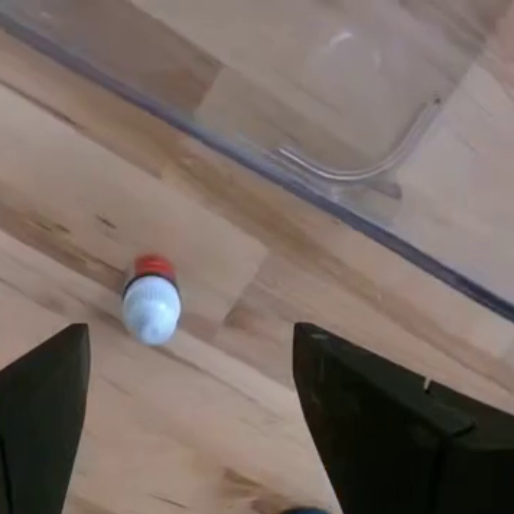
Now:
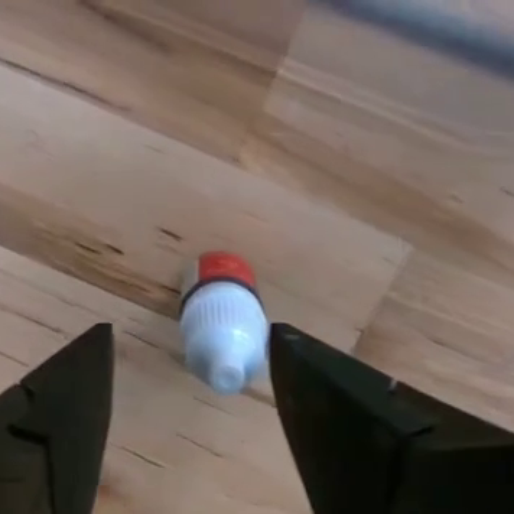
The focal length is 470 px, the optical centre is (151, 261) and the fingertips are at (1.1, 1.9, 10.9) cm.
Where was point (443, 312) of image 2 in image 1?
[288, 297]
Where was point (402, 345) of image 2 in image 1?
[259, 318]
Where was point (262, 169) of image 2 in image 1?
[175, 184]
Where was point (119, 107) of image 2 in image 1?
[77, 125]
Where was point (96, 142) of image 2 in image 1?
[56, 147]
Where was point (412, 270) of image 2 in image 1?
[269, 267]
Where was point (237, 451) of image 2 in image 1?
[135, 389]
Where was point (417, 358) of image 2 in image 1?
[269, 328]
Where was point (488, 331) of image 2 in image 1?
[315, 313]
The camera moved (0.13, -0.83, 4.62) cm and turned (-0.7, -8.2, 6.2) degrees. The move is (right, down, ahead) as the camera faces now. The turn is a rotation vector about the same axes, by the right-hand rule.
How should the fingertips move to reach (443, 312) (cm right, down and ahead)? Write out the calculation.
In image 1: (288, 297)
Lens distortion: small
Without the rotation = (288, 297) rotated by (0.7, 8.2, -6.2) degrees = (367, 273)
Disparity in x = 367 - 443 = -76 px
Pixels from centre = 367 - 151 = 216 px
Depth = (focal length * move right - pixels from centre * move ahead) / disparity = (470 * 0.13 - 216 * 4.62) / (-76) = (61.1 - 997.92) / (-76) = -936.82 / (-76) = 12.3 cm
Right of the camera = (x - centre x) * depth / focal length = (443 - 151) * 12.3 / 470 = 7.6 cm
Down from the camera = (y - centre y) * depth / focal length = (312 - 261) * 12.3 / 470 = 1.3 cm
Offset = (right, down, depth) - fingertips = (7.6, 1.3, 12.3) - (1.1, 1.9, 10.9) = (6.5, -0.6, 1.4) cm
Between the fingers? no
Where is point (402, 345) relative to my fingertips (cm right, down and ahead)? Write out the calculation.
In image 1: (259, 318)
Lens distortion: small
Without the rotation = (259, 318) rotated by (0.7, 8.2, -6.2) degrees = (338, 298)
Disparity in x = 338 - 402 = -64 px
Pixels from centre = 338 - 151 = 187 px
Depth = (focal length * move right - pixels from centre * move ahead) / disparity = (470 * 0.13 - 187 * 4.62) / (-64) = (61.1 - 863.94) / (-64) = -802.84 / (-64) = 12.5 cm
Right of the camera = (x - centre x) * depth / focal length = (402 - 151) * 12.5 / 470 = 6.7 cm
Down from the camera = (y - centre y) * depth / focal length = (345 - 261) * 12.5 / 470 = 2.2 cm
Offset = (right, down, depth) - fingertips = (6.7, 2.2, 12.5) - (1.1, 1.9, 10.9) = (5.6, 0.3, 1.6) cm
Between the fingers? no
